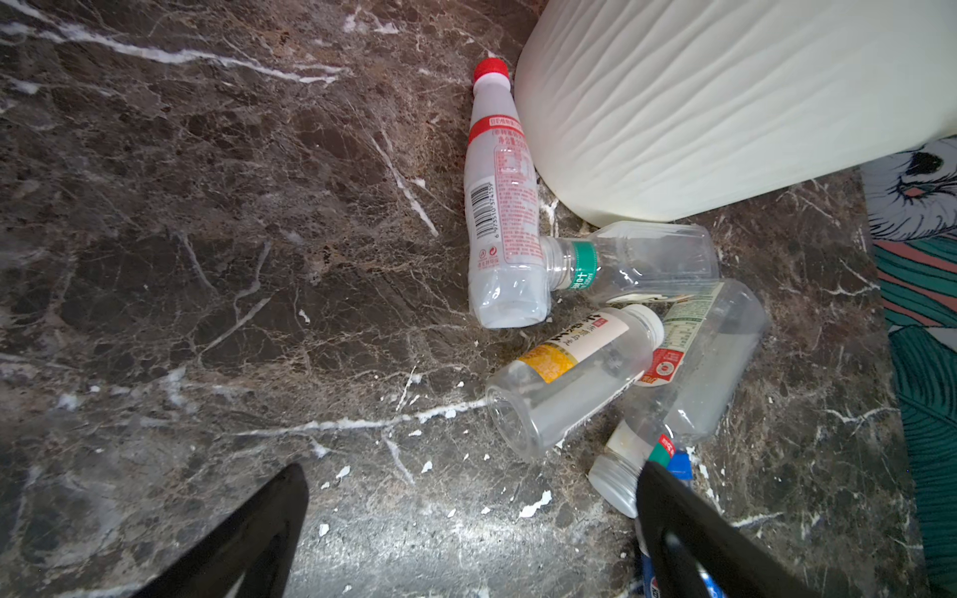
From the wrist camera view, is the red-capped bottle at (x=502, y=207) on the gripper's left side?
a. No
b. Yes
a. No
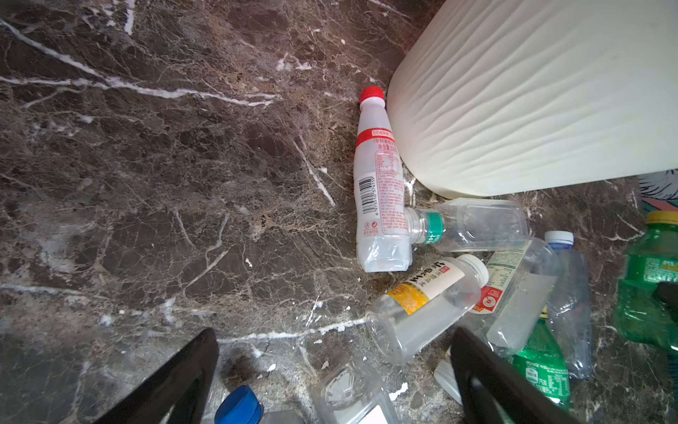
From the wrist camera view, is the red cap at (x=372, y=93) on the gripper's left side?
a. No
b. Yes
a. No
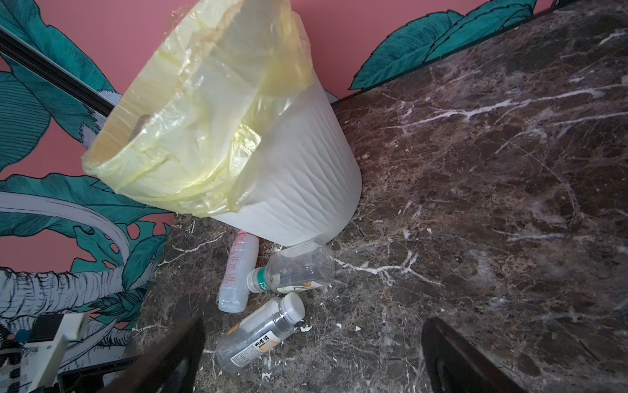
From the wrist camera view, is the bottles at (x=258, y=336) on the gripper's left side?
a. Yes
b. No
a. Yes
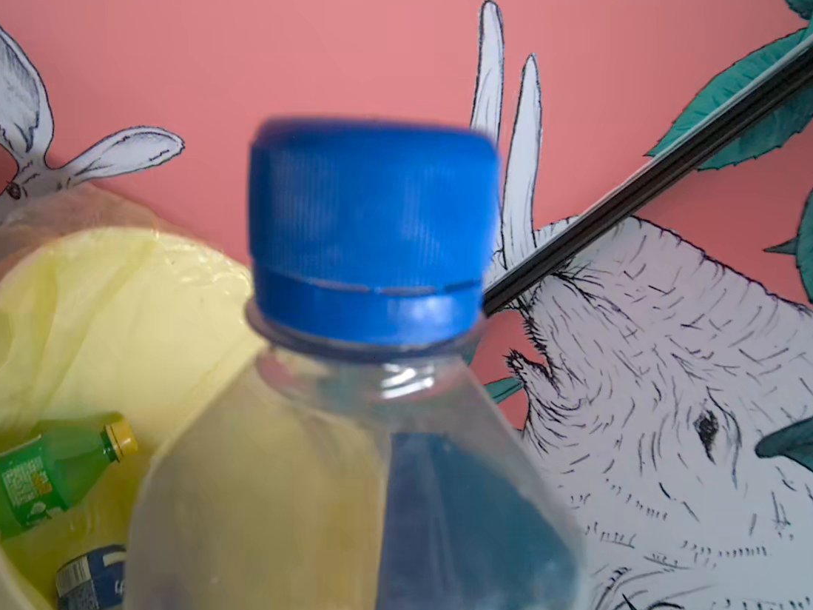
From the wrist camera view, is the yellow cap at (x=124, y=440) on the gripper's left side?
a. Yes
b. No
a. Yes
